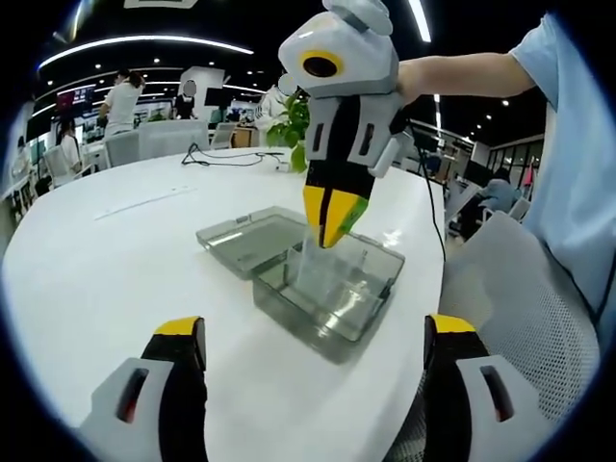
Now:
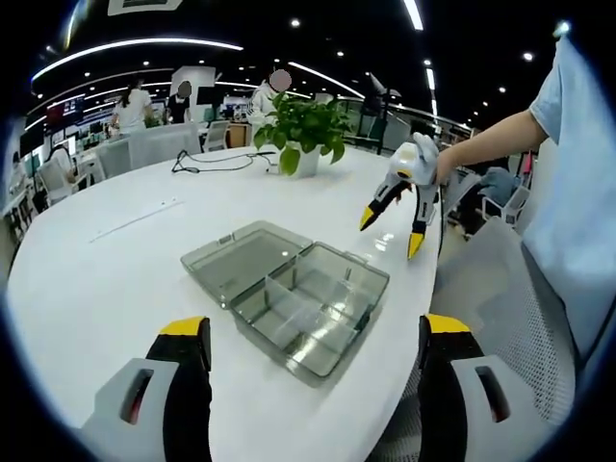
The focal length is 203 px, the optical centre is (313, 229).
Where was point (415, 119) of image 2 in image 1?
[418, 132]
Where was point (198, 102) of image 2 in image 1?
[206, 103]
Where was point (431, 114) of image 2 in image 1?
[435, 126]
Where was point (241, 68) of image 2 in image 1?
[249, 73]
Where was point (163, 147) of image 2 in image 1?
[168, 144]
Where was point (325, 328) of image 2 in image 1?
[345, 303]
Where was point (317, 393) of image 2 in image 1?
[340, 367]
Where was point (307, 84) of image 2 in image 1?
hidden
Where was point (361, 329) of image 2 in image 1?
[383, 301]
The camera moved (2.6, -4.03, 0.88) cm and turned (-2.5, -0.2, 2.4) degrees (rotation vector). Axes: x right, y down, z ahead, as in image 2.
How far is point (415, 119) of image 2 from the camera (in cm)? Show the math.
Match in image 1: (418, 132)
Lens distortion: too large to triangulate
Depth ≈ 432.0 cm
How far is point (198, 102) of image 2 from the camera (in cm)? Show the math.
Match in image 1: (206, 103)
Lens distortion: too large to triangulate
Depth ≈ 275.0 cm
